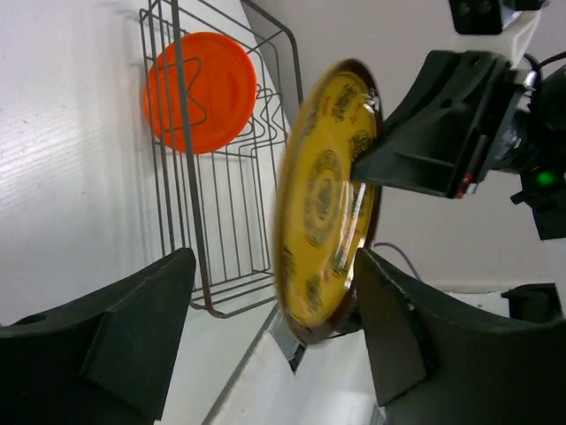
the orange round plate located at (x=199, y=88) depth along approach from fingertips (cm) = 30
lateral correction for the orange round plate located at (x=199, y=88) (cm; use signs: + is left) = +10
